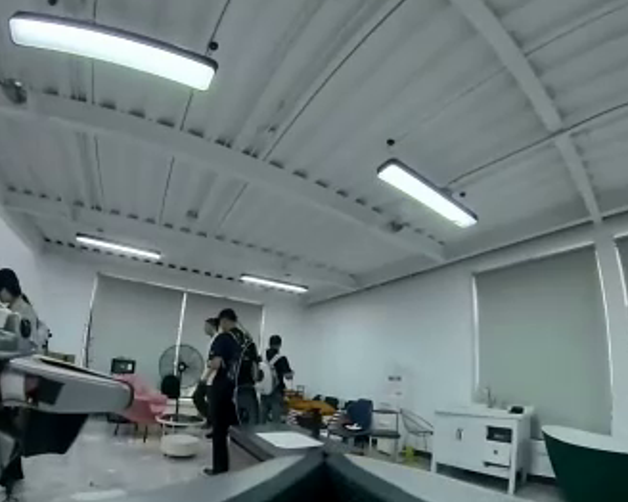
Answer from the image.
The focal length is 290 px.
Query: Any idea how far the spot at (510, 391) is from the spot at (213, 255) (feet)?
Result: 14.3
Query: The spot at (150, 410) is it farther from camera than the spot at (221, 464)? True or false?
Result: true
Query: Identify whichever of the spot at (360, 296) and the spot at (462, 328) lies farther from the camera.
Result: spot at (360, 296)
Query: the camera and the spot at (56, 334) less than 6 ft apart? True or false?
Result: false
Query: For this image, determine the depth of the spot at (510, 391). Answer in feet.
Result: 8.3
